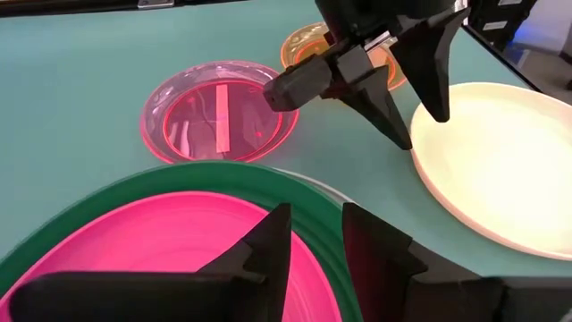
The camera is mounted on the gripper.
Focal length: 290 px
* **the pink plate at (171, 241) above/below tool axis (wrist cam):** 0.06 m down
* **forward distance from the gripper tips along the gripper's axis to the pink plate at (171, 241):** 0.06 m
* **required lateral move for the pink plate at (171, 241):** Left
